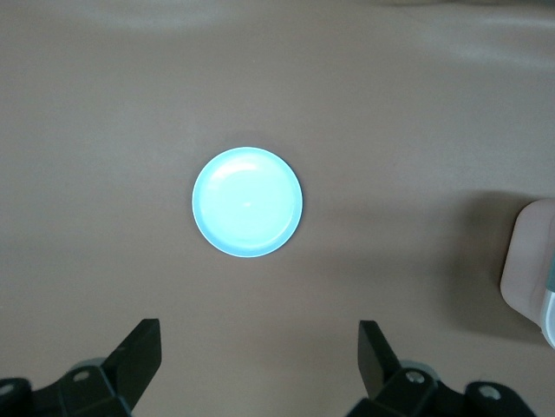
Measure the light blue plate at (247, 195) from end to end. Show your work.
Physical size ≈ 18.5 cm
Edges: (192, 201), (302, 201)
Size in the image = 302 - 192 = 110 px
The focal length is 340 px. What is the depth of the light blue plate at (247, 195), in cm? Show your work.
Depth = focal length × physical size / size in the image = 340 × 18.5 / 110 = 57.2 cm
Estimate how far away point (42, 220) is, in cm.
59.2
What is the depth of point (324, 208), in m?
0.58
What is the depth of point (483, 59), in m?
0.56
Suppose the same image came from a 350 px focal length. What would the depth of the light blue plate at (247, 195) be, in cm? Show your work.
Depth = focal length × physical size / size in the image = 350 × 18.5 / 110 = 58.9 cm
